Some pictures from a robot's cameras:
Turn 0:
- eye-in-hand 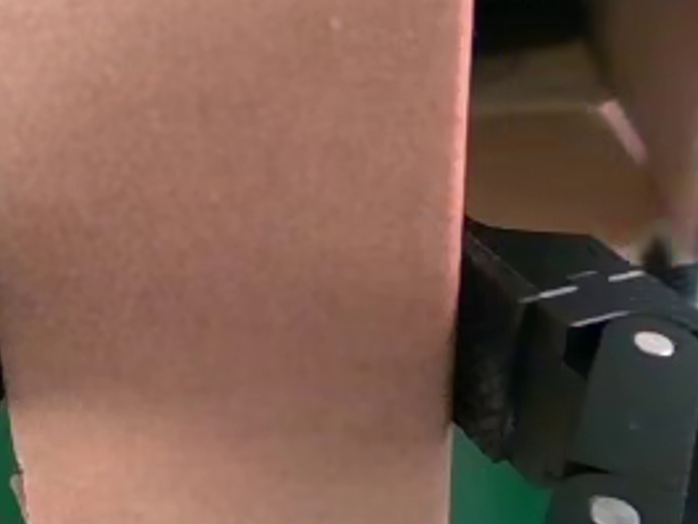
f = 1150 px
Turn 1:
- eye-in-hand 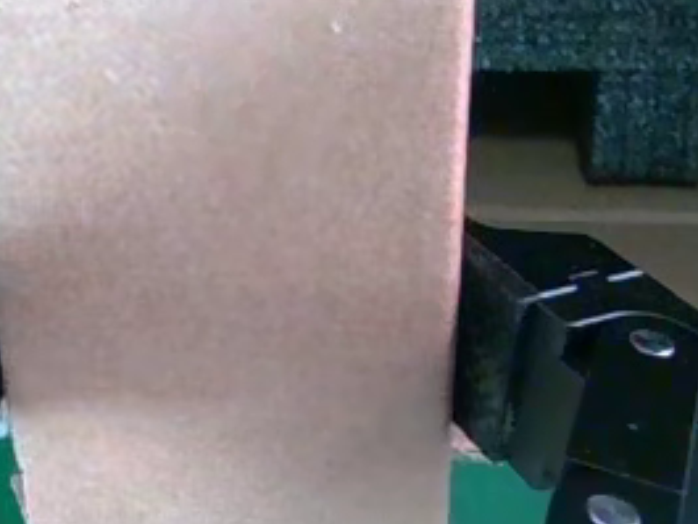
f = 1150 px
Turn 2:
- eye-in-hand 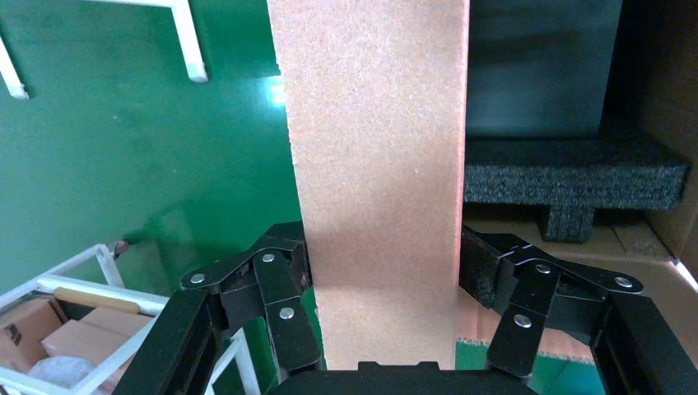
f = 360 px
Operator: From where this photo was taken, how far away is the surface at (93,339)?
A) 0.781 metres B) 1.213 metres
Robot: B)
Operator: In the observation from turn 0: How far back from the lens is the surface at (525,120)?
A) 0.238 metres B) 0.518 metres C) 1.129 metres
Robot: B)
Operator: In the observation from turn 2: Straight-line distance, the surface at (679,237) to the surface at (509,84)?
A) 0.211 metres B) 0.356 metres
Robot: A)
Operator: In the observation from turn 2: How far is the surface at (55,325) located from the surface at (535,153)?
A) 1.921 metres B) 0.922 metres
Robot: A)
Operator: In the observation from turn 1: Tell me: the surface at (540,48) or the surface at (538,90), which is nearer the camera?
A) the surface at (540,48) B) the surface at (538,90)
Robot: A)
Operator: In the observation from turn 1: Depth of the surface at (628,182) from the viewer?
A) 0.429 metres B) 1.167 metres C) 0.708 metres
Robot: A)
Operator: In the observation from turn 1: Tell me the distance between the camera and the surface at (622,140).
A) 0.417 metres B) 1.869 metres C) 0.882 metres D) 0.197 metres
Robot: A)
